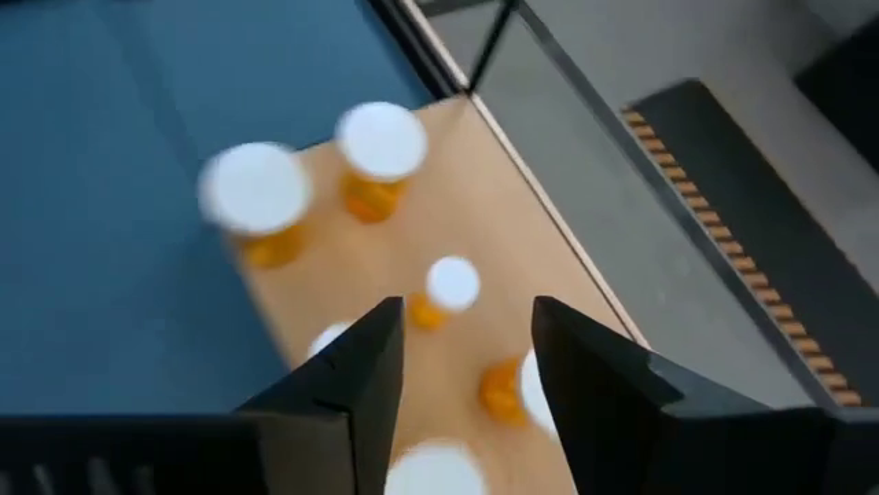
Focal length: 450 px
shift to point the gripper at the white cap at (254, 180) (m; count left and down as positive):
[0.09, -0.01]
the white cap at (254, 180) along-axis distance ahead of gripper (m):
0.11
